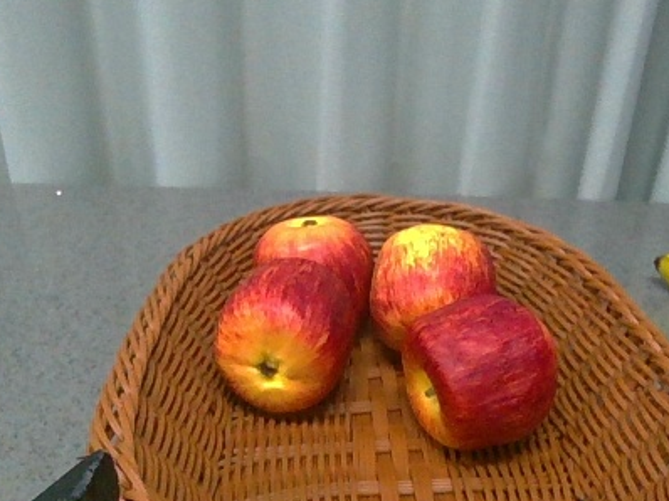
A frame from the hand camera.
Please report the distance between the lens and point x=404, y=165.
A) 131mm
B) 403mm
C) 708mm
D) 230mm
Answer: C
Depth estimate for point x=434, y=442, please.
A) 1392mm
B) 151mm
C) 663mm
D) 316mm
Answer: D
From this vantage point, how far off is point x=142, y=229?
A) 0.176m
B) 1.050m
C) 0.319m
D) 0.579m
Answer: D
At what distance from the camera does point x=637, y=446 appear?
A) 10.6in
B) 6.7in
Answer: A
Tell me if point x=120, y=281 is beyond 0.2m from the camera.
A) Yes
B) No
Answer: A
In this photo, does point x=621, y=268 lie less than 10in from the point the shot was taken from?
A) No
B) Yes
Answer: A
